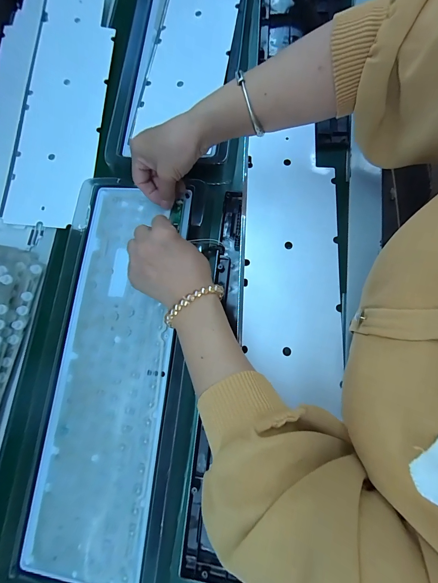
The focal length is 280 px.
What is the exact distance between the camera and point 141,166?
0.312m

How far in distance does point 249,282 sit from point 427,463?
24.0cm

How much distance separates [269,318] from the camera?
0.331 meters

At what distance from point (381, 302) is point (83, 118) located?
1.600 ft

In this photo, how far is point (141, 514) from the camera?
30.7 cm

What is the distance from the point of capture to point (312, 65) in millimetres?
226

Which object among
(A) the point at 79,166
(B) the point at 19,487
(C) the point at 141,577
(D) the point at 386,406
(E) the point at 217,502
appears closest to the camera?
(D) the point at 386,406

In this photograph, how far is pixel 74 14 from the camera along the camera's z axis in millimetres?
442

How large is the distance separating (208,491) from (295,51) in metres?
0.360

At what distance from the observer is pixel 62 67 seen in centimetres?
42.8

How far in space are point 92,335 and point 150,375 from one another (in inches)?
3.44

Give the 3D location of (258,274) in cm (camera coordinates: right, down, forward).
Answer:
(4.9, -2.2, 34.1)

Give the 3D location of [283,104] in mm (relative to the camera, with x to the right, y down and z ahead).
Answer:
(62, -180, 256)

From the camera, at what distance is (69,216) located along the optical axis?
412 mm

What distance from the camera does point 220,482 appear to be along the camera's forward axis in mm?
194

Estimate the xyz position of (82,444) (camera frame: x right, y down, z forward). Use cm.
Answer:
(-15.3, 17.1, 33.2)

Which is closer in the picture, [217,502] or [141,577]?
[217,502]

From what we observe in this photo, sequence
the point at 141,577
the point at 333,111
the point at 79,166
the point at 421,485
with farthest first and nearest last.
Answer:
the point at 79,166 > the point at 141,577 > the point at 333,111 > the point at 421,485

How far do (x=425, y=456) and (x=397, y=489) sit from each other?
0.043m

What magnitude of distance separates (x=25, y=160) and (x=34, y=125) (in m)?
0.056

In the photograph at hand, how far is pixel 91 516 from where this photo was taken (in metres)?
0.317

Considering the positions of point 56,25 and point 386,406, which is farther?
point 56,25

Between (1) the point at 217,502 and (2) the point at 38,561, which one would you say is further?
(2) the point at 38,561
